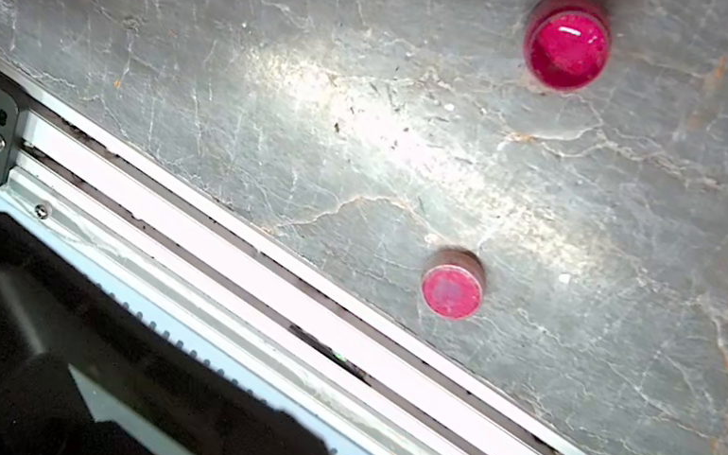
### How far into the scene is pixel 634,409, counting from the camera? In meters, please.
0.365 m, roughly.

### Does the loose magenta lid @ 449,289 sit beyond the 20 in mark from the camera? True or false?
False

